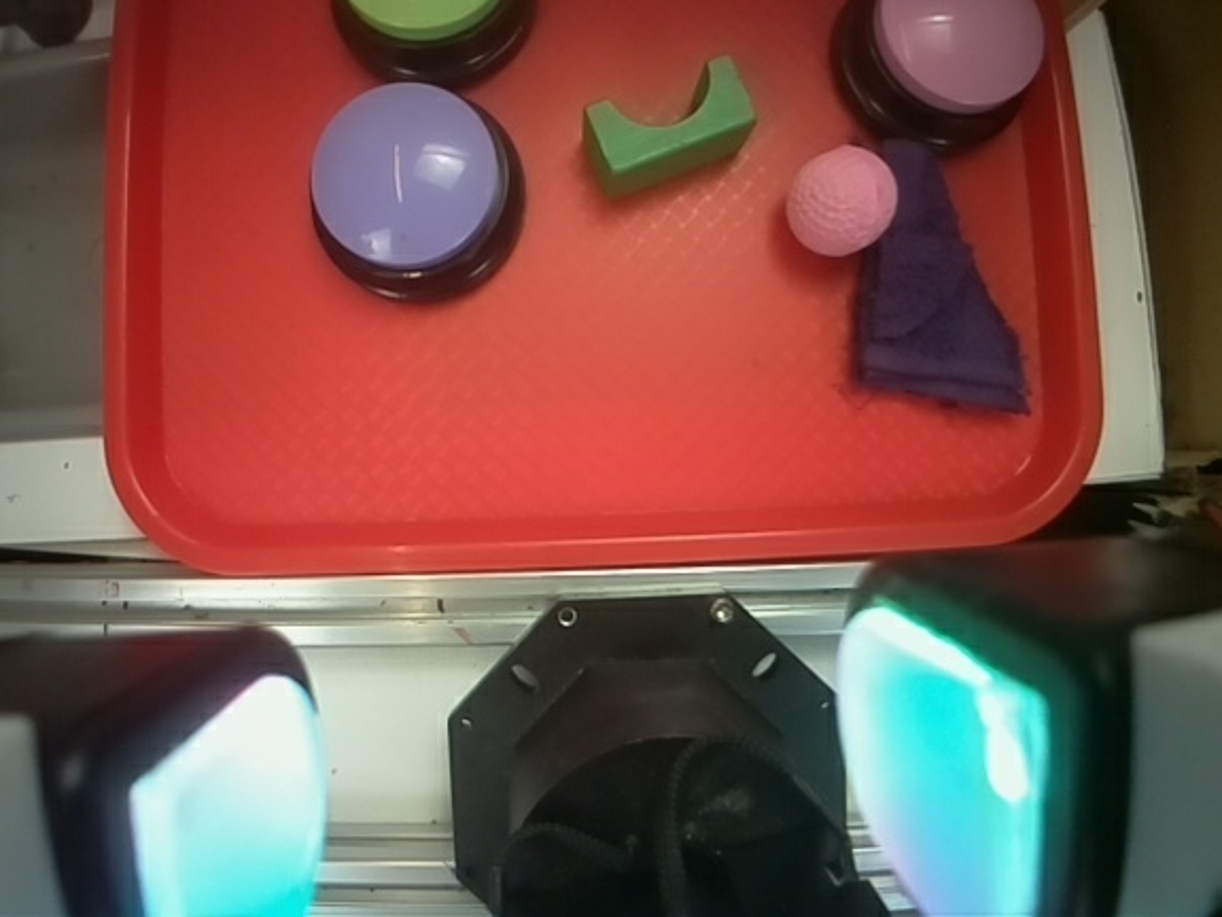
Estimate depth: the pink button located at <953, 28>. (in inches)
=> 10.3 inches
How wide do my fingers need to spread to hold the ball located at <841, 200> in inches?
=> 1.6 inches
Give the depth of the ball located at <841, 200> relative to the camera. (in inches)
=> 10.3 inches
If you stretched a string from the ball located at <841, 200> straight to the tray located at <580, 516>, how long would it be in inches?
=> 6.4 inches
